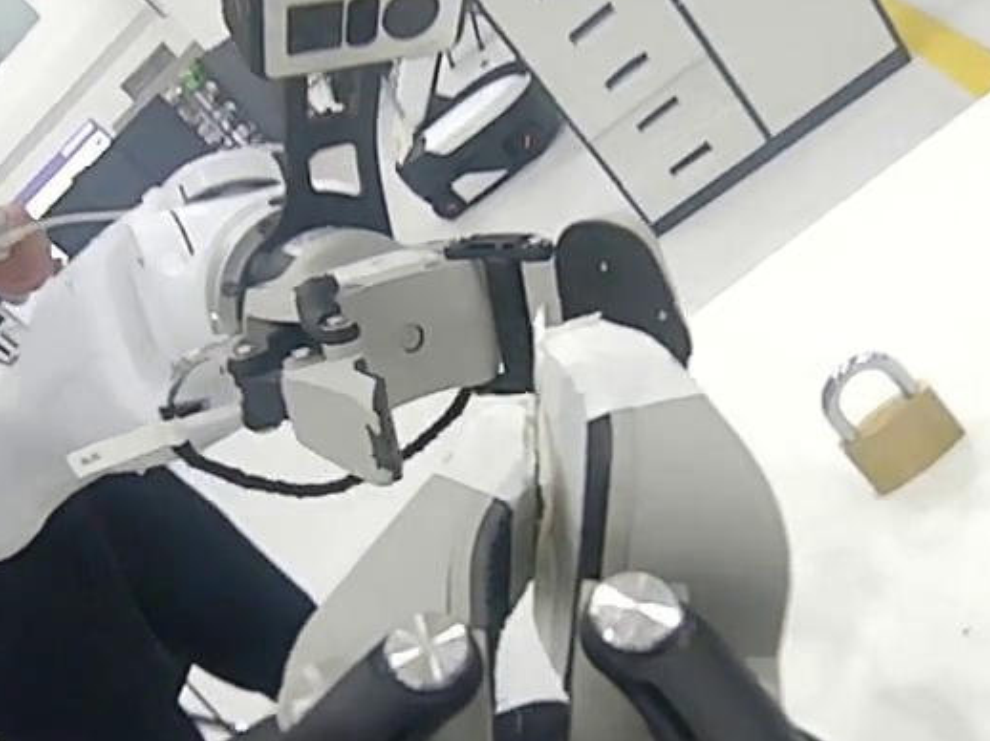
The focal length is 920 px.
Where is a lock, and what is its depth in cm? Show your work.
Position in the image: (899, 424)
Edge pixels: (844, 450), (923, 384)
Apparent span = √((923 - 844)² + (450 - 384)²) = 103 px
Physical span ≈ 4.1 cm
Distance from the camera = focal length × physical span / apparent span = 920 × 4.1 / 103 = 36.6 cm
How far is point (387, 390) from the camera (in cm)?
24.6
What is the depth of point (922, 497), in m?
0.38
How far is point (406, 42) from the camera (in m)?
0.26
